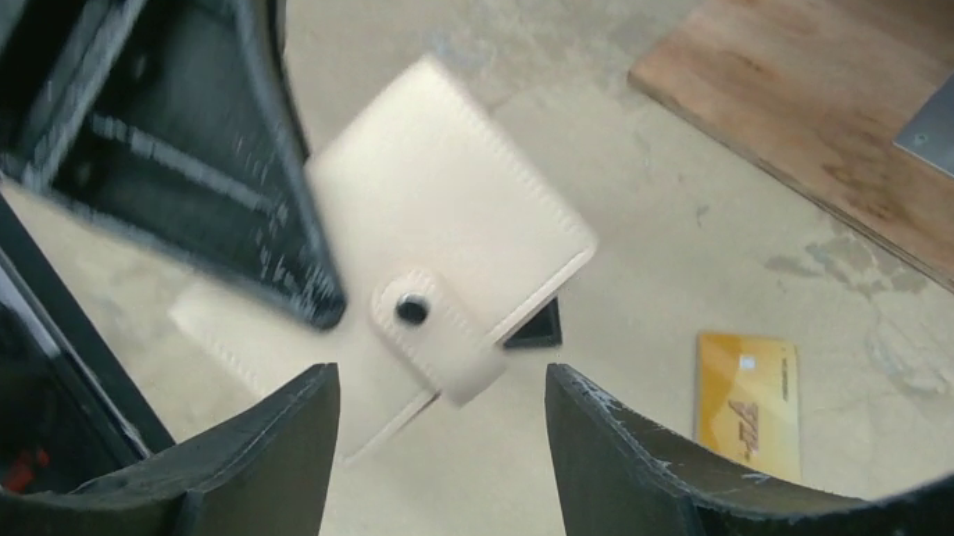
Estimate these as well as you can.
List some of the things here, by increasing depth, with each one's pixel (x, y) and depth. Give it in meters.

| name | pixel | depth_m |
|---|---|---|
| yellow card | [747, 402] | 0.354 |
| black plastic part | [545, 331] | 0.393 |

